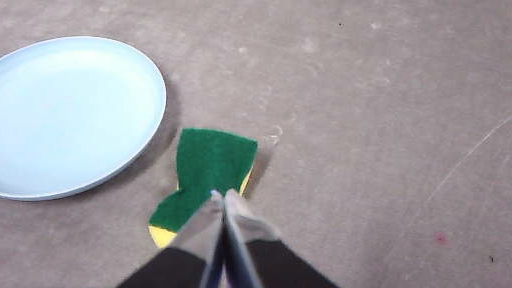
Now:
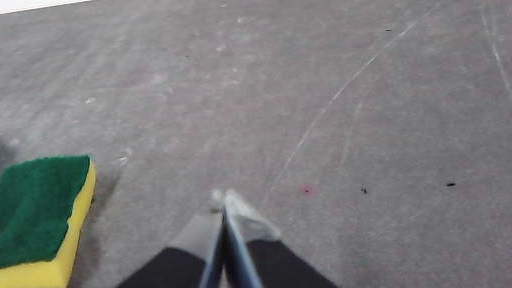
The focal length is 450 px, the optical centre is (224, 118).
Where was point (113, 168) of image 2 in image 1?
[265, 144]
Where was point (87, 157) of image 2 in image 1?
[254, 141]
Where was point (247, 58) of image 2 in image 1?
[402, 52]
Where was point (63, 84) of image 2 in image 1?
[215, 17]
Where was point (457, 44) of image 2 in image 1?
out of view
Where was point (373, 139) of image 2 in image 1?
[511, 205]
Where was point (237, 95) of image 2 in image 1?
[387, 99]
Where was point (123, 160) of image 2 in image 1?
[274, 138]
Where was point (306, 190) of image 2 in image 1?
[439, 238]
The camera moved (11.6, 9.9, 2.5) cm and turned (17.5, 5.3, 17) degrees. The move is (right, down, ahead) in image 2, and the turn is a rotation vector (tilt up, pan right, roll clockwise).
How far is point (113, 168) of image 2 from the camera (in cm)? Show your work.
Match in image 1: (265, 144)
Lens distortion: small
Corrected for the turn = (265, 144) rotated by (-17.5, -5.3, -17) degrees = (252, 278)
Disparity in x = 252 - 113 = 139 px
Pixels from centre = 252 - 224 = 28 px
Depth = (focal length * move right - pixels from centre * move ahead) / disparity = (450 * 11.6 - 28 * 2.5) / 139 = (5220 - 70) / 139 = 5150 / 139 = 37.1 cm
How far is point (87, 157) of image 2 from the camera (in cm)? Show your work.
Match in image 1: (254, 141)
Lens distortion: small
Corrected for the turn = (254, 141) rotated by (-17.5, -5.3, -17) degrees = (240, 279)
Disparity in x = 240 - 87 = 153 px
Pixels from centre = 240 - 224 = 16 px
Depth = (focal length * move right - pixels from centre * move ahead) / disparity = (450 * 11.6 - 16 * 2.5) / 153 = (5220 - 40) / 153 = 5180 / 153 = 33.9 cm
